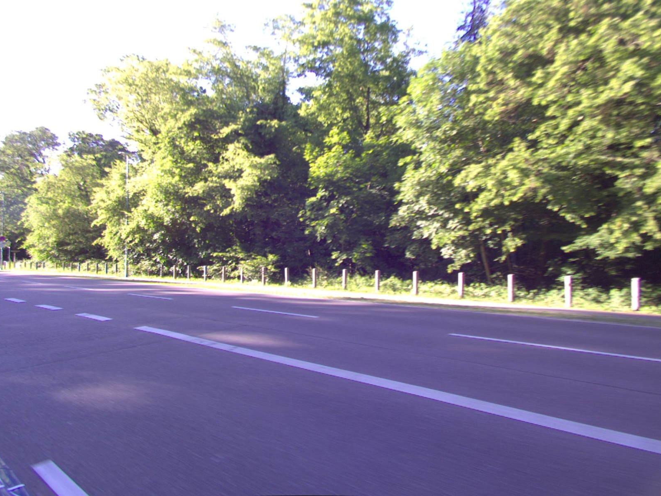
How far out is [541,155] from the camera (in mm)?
11944

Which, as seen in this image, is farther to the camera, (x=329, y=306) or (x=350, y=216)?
(x=350, y=216)

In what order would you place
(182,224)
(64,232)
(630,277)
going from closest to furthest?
(630,277), (182,224), (64,232)

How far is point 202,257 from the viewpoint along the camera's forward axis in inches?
1010

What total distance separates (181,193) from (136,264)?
870cm

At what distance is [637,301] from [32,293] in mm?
19529

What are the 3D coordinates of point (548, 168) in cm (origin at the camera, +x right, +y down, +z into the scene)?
(663, -236, 1295)

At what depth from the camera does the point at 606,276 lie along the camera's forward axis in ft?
49.1

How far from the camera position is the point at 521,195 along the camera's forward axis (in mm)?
11375

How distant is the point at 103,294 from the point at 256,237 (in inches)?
427

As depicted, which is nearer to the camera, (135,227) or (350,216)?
(350,216)

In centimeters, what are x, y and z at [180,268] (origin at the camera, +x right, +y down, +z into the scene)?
(-987, 132, 2658)

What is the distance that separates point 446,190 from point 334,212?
500 cm

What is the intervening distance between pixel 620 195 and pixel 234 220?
1964 centimetres

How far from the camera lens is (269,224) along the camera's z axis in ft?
77.9

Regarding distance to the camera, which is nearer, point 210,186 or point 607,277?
point 607,277

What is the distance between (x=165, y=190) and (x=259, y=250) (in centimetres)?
617

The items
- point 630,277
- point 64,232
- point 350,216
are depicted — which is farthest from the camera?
point 64,232

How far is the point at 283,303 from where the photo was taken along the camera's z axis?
11040 mm

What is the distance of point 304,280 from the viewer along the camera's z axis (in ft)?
66.7

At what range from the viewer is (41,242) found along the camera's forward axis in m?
38.3

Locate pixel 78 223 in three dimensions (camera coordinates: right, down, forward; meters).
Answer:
(-22.34, -2.06, 35.32)

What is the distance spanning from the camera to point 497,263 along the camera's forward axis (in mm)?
17787
